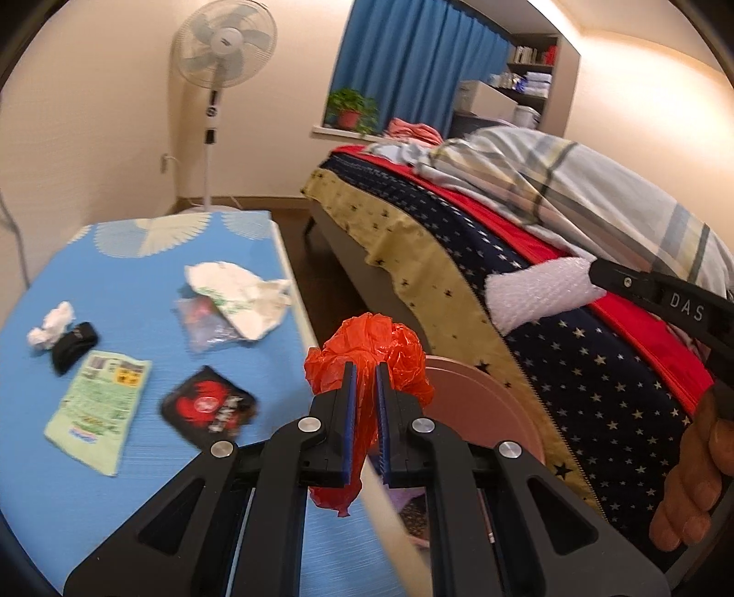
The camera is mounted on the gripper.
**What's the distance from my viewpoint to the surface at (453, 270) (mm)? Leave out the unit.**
424

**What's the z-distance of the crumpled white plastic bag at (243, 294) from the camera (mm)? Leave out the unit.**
311

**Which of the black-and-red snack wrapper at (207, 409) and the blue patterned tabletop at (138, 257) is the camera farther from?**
blue patterned tabletop

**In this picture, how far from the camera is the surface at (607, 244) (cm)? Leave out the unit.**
29.7

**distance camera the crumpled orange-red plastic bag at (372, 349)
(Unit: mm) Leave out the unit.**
153

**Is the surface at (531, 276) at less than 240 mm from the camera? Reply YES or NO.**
YES.

